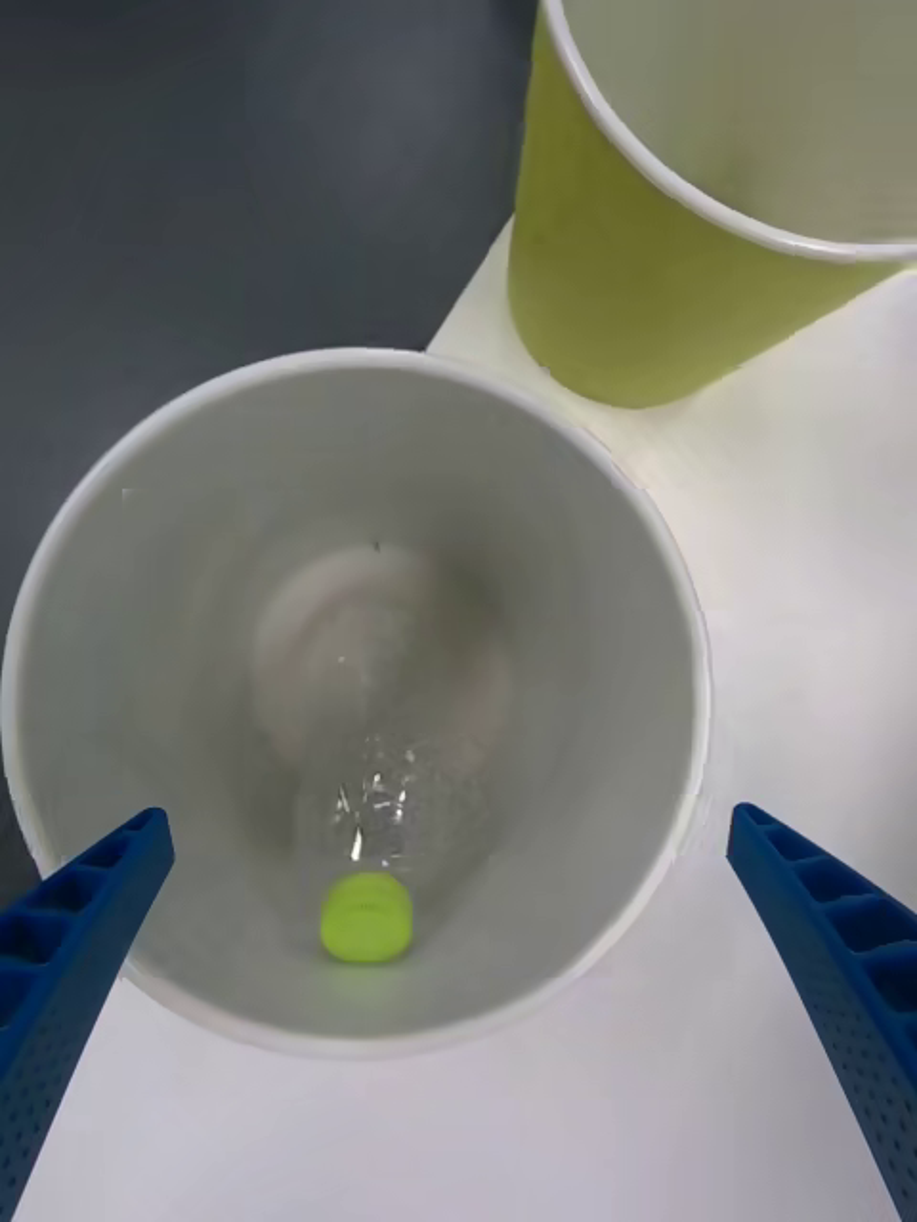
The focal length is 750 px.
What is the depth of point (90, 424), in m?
0.450
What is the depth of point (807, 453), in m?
0.480
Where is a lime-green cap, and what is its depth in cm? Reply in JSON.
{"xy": [354, 919], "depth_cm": 25.0}
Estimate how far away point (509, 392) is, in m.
0.227
